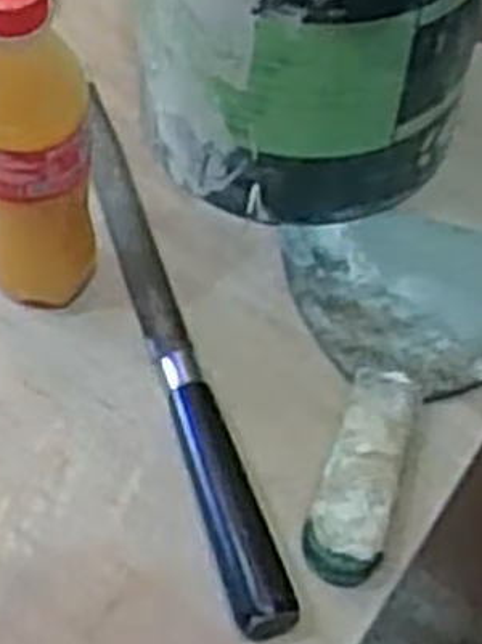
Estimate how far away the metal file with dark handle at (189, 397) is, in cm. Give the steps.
Opposite edges: (90, 85), (274, 638)
Real size ≈ 27.0 cm
Size in the image = √((274 − 90)² + (638 − 85)²) = 583 px
Focal length ≈ 1250 px
Depth = focal length × real size / size in the image = 1250 × 27.0 / 583 = 57.9 cm
